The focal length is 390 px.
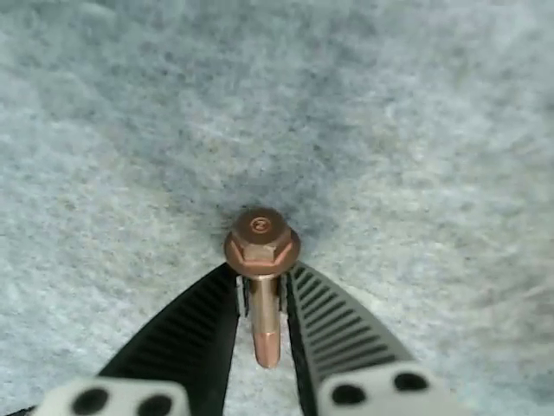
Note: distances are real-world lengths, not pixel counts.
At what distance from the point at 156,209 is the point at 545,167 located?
100 millimetres

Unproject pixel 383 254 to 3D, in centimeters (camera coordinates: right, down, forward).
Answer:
(3.0, 1.3, 11.1)

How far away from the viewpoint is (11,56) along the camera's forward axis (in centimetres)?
9.4

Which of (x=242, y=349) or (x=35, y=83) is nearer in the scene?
(x=35, y=83)

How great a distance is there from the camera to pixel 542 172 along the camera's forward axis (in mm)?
88

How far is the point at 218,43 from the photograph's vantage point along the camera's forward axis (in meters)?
0.083

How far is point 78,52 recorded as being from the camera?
0.090 metres

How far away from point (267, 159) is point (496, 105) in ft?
0.170

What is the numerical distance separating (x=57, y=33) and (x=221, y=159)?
0.151 ft

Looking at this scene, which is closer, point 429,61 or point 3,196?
point 429,61

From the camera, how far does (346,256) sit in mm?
114

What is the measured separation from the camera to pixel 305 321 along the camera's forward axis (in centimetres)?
9.7

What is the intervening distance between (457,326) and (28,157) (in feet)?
0.456

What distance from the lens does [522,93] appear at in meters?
0.079

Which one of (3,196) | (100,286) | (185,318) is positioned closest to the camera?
(185,318)

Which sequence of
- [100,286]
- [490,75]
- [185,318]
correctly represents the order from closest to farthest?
[490,75]
[185,318]
[100,286]

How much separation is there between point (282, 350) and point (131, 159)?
3.54 inches

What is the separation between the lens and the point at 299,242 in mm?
108

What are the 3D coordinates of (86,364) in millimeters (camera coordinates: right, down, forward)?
(-90, 73, 185)

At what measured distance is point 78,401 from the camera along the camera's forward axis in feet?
0.233

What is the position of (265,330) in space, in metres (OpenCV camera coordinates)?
(-0.004, 0.039, 0.126)
